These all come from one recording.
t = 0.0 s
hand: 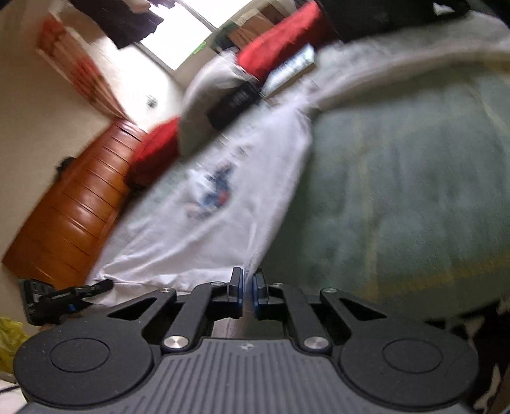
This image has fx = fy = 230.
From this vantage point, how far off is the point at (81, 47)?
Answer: 1.21 meters
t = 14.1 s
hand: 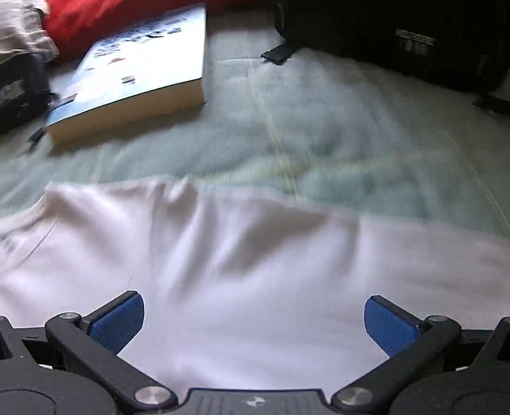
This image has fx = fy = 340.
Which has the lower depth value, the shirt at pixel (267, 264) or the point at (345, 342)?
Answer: the point at (345, 342)
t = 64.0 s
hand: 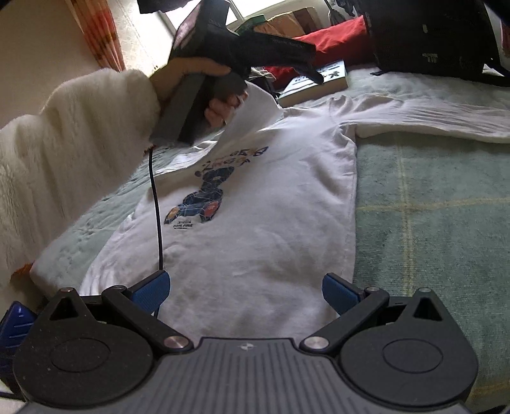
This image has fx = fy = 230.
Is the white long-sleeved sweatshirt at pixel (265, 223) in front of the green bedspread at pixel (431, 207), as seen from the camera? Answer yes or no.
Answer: no
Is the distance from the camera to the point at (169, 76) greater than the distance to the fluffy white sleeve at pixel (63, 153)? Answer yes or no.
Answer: yes
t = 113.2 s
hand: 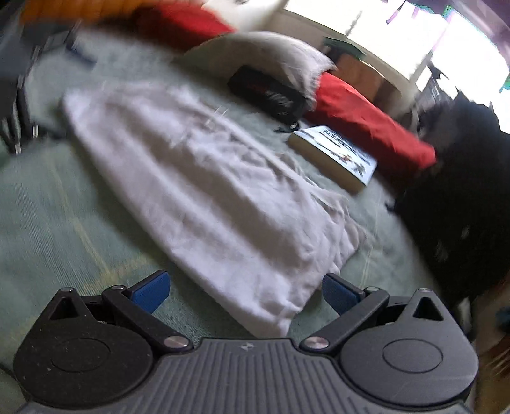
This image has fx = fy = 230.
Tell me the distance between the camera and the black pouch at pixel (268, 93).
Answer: 0.53 meters
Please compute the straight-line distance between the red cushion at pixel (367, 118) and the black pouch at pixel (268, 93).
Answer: 0.39 meters
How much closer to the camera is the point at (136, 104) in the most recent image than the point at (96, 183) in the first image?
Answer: 1.07 meters
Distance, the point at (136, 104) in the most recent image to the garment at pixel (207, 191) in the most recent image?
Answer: 0.20 meters
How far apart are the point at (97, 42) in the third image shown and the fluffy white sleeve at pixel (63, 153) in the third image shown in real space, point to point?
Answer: 1.96 meters
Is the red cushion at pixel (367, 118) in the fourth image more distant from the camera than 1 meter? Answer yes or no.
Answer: no
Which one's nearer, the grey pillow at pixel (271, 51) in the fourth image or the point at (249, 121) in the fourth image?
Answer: the point at (249, 121) in the fourth image
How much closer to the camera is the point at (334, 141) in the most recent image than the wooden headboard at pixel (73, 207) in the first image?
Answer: 0.67 meters
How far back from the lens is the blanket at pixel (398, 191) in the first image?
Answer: 0.16 meters
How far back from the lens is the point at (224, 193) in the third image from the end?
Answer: 0.23 meters
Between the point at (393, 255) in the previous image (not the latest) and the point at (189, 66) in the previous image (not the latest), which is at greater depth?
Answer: the point at (189, 66) in the previous image (not the latest)
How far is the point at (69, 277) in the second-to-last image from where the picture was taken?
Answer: 0.40 meters
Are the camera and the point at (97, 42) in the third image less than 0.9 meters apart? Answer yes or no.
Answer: no
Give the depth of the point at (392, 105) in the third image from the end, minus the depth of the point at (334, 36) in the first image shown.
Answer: -0.29 meters
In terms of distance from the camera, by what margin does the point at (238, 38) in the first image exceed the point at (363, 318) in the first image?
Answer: 1.44 meters
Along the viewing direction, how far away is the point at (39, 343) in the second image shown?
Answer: 0.07 meters
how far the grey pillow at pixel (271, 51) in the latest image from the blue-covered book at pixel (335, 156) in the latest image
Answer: 0.40 meters
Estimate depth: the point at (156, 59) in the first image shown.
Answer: 2.28 meters
